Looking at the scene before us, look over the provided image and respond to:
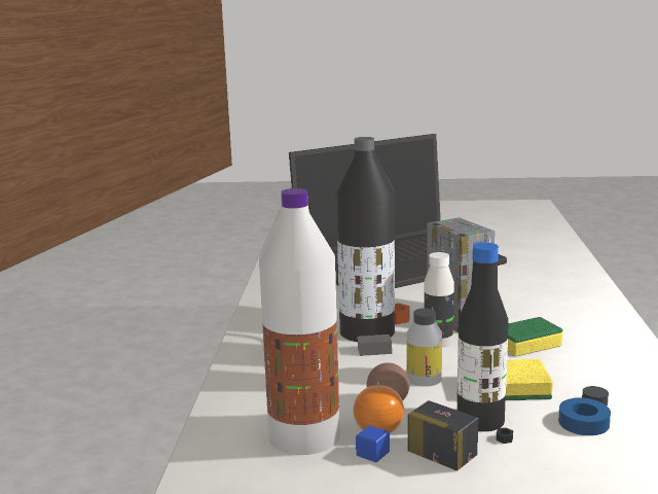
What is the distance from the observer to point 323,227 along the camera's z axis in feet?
5.56

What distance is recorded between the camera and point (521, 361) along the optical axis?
1161 mm

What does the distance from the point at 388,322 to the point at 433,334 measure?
0.572ft

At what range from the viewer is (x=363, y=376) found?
47.00 inches

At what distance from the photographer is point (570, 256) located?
167.2cm

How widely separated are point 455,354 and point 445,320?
5.3 centimetres

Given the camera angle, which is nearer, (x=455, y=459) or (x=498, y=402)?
(x=455, y=459)

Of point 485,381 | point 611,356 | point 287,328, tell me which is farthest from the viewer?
point 611,356

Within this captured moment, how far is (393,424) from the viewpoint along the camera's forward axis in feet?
3.33

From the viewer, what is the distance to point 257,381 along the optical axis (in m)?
1.19

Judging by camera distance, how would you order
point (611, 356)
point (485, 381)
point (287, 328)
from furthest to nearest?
point (611, 356)
point (485, 381)
point (287, 328)

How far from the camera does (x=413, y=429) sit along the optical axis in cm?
98.5

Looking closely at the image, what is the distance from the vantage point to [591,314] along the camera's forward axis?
4.547 ft

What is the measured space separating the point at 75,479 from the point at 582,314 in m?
1.55

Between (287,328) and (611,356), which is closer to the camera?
(287,328)

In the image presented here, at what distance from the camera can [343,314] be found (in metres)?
1.31

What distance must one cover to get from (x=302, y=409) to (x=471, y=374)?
21.0cm

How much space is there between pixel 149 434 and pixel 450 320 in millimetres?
1529

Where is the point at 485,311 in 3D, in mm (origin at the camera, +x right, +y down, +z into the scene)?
(186, 76, 997)

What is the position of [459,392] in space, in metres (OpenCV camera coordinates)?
(0.162, 0.181, 1.047)

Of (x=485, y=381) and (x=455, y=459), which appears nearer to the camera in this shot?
(x=455, y=459)

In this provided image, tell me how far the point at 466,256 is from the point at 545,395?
26.6 centimetres

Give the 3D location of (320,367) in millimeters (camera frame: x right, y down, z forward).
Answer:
(-10, 140, 972)
